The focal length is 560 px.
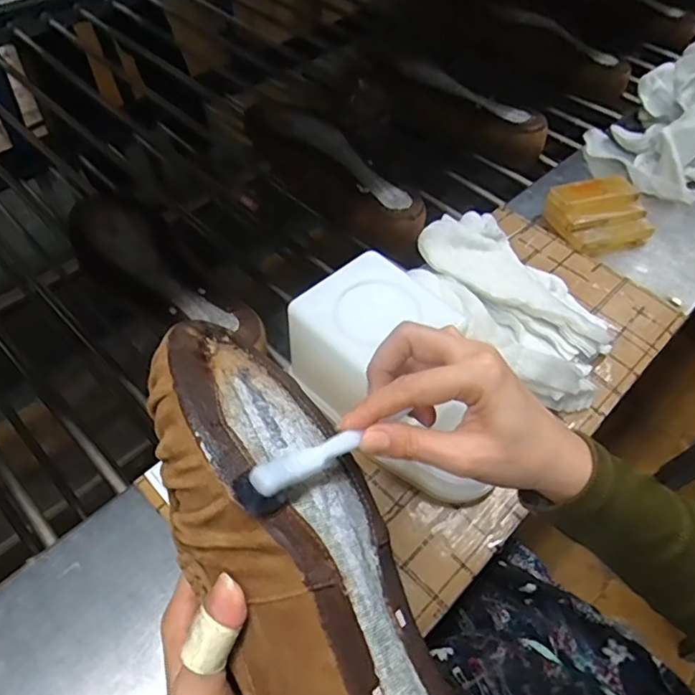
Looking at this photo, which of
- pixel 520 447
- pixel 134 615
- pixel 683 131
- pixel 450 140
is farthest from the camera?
pixel 450 140

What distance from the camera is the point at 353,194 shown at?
0.671m

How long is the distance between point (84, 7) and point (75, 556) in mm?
1101

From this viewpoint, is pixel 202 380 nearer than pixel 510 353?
Yes

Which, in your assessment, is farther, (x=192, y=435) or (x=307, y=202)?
(x=307, y=202)

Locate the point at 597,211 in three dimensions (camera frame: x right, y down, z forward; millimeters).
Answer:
(288, -156, 642)

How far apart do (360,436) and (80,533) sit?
0.268m

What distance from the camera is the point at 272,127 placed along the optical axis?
2.368 feet

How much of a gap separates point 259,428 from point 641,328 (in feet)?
1.447

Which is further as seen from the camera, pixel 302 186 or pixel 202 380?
pixel 302 186

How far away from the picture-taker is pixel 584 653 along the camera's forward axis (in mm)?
452

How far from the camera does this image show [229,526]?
9.77 inches

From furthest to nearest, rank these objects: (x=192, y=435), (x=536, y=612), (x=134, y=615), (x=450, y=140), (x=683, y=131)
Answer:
(x=450, y=140)
(x=683, y=131)
(x=536, y=612)
(x=134, y=615)
(x=192, y=435)

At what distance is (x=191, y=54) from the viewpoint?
1057 mm

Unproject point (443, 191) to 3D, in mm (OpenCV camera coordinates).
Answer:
(139, -226, 807)

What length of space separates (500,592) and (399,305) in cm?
27.3

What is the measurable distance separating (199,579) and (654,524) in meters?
0.240

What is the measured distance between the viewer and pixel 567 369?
46.5 cm

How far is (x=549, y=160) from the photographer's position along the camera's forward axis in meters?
0.806

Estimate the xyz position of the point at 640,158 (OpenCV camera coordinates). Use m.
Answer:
(0.374, -0.242, 0.712)

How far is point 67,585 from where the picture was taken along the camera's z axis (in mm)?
400

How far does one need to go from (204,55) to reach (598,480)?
1057 millimetres

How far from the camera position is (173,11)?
112.9 cm
